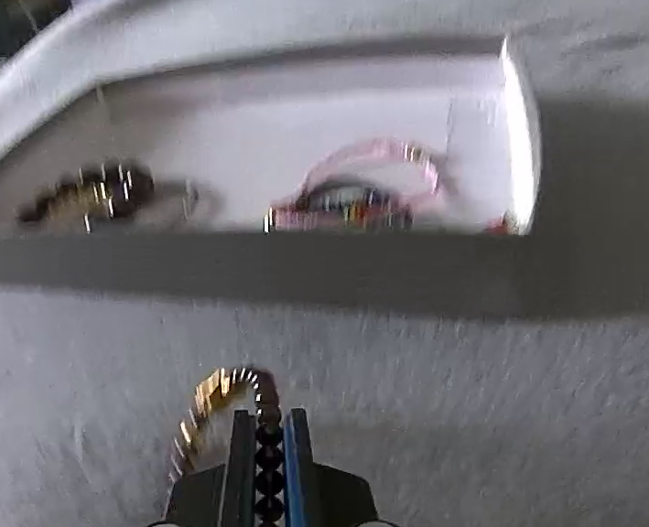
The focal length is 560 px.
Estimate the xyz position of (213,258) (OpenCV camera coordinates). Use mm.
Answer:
(-39, -2, 197)

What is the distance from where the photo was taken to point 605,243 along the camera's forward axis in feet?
0.67

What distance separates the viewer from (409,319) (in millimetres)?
191

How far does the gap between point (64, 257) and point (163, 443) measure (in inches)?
3.99

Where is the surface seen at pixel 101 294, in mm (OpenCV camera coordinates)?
(-96, 13, 230)

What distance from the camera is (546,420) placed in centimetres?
15.0

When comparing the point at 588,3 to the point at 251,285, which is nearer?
the point at 251,285

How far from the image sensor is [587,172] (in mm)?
245

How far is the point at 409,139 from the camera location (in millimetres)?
285

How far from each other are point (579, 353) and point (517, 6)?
42.5 cm

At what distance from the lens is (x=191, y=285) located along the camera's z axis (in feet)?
0.69

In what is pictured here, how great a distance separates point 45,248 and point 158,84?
192 mm

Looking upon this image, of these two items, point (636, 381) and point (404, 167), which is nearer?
point (636, 381)

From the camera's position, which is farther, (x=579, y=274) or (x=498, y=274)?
(x=579, y=274)

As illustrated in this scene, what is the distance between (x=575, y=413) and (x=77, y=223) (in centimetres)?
25.0

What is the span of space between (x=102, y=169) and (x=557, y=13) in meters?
0.42

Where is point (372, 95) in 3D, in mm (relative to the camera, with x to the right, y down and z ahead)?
(30, -102, 334)

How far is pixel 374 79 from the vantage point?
330 mm

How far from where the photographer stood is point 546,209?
227mm

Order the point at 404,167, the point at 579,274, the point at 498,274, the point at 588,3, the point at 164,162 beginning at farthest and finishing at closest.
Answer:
the point at 588,3, the point at 164,162, the point at 404,167, the point at 579,274, the point at 498,274

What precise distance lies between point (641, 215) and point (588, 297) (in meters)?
0.06

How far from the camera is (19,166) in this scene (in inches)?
12.43

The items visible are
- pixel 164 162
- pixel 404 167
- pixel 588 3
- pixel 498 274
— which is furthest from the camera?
pixel 588 3
